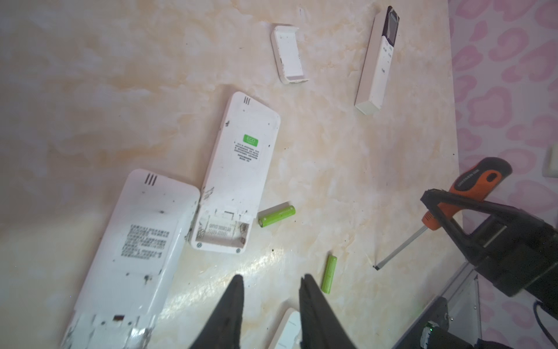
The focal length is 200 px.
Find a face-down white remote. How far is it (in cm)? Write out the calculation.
Location: (241, 169)
Opposite edges: (216, 251), (255, 100)
Size in the image = √((255 - 216)² + (251 - 100)²) = 156 px
True size ≈ 13.5 cm
Distance from the camera = focal length × true size / size in the image = 200 × 13.5 / 156 = 17.3 cm
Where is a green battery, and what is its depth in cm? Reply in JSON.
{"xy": [329, 273], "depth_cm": 25.1}
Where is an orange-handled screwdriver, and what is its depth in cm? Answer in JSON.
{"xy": [480, 178], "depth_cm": 22.0}
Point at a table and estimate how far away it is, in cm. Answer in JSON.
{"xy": [90, 75], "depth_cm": 14.1}
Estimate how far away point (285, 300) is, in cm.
22.5
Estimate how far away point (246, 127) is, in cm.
18.3
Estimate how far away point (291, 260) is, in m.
0.230
